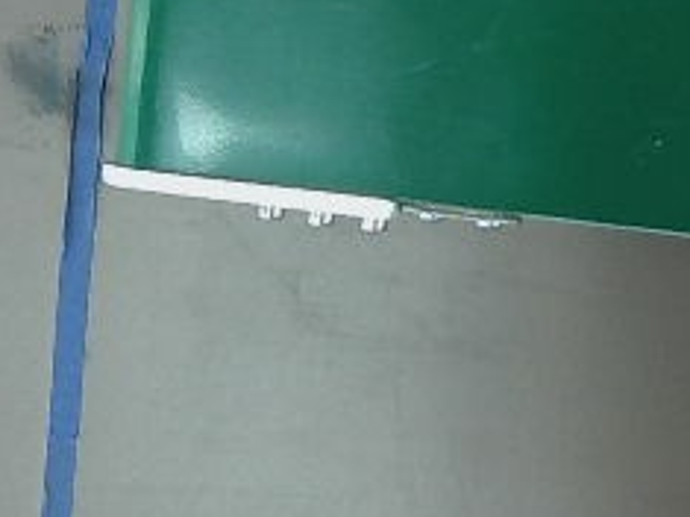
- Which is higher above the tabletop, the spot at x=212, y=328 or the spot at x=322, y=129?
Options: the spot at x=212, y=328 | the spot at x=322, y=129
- the spot at x=322, y=129
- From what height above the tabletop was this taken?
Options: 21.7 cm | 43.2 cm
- 43.2 cm
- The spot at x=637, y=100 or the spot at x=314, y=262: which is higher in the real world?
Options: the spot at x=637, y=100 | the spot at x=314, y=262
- the spot at x=637, y=100
